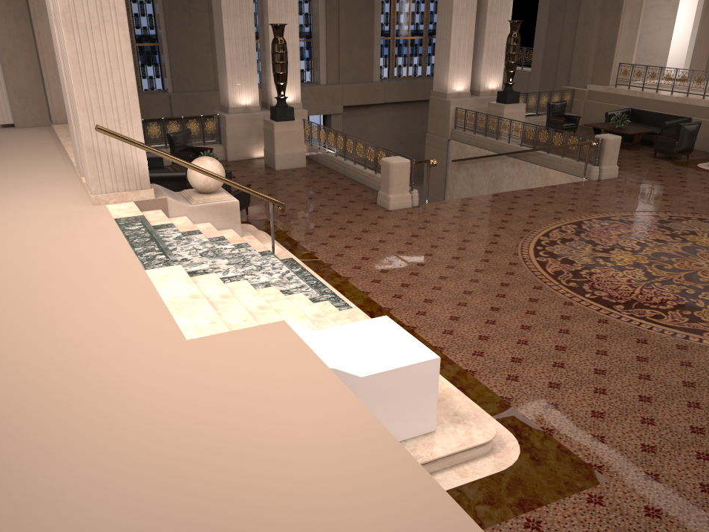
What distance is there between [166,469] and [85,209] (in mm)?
5374

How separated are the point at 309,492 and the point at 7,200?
22.4ft

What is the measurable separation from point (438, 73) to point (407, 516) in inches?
629

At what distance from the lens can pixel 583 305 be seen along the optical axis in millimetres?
7720

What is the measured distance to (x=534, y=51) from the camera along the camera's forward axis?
841 inches

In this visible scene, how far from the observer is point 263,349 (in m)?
4.61

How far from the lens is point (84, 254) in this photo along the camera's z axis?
6.44 m

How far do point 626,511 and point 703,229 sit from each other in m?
7.39

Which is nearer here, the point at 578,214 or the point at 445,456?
the point at 445,456

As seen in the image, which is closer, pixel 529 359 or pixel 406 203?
pixel 529 359

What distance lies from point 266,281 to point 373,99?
703 inches

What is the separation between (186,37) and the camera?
20.5m

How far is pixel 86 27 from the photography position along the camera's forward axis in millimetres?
7485

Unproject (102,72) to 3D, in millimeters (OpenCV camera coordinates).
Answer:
(-2866, -2177, 7683)

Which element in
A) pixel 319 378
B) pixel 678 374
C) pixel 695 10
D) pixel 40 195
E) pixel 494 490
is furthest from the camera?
pixel 695 10

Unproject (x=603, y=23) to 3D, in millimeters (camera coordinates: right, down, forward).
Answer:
(6812, -6566, 18817)

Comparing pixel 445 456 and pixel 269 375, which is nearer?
pixel 269 375

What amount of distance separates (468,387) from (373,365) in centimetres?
160

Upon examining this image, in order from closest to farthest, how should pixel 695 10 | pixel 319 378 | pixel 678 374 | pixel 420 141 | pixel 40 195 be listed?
pixel 319 378 → pixel 678 374 → pixel 40 195 → pixel 695 10 → pixel 420 141

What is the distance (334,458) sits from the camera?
3443mm

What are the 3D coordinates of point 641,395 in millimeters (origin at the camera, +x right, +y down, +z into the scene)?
(2600, 1171, 5855)

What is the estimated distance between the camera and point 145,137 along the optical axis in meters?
14.4

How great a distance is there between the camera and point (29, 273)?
19.5 feet
